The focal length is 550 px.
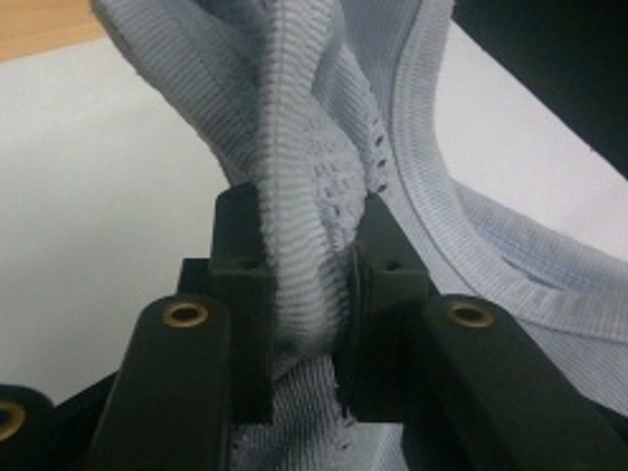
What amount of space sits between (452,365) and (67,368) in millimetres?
221

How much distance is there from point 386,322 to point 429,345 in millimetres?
12

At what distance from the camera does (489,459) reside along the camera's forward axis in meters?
0.058

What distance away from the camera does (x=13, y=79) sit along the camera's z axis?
30.9 cm

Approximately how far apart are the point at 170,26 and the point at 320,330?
0.059 m

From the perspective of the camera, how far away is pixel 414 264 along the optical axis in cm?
8.6

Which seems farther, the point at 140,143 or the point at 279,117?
the point at 140,143

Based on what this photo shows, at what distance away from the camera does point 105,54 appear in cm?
34.6

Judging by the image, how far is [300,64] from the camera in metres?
0.089

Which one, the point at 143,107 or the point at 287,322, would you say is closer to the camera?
the point at 287,322

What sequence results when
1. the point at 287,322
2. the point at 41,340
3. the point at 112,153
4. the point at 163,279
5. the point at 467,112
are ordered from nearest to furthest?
the point at 287,322
the point at 41,340
the point at 163,279
the point at 112,153
the point at 467,112

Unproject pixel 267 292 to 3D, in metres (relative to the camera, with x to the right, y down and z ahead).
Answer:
(-0.007, 0.008, 0.082)

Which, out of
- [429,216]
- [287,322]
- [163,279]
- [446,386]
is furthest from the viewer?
[163,279]

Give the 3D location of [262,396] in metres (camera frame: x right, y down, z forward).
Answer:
(-0.008, 0.024, 0.084)

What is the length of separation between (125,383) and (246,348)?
0.025 m

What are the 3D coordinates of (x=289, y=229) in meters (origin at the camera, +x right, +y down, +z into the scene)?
(-0.004, -0.001, 0.087)

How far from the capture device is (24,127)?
0.296 m

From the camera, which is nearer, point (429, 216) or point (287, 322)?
point (287, 322)

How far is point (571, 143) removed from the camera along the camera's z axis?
48.2 cm

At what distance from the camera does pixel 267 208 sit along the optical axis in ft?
0.287

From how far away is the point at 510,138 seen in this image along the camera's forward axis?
455 millimetres

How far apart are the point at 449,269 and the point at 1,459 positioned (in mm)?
133

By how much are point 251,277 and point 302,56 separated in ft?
0.120
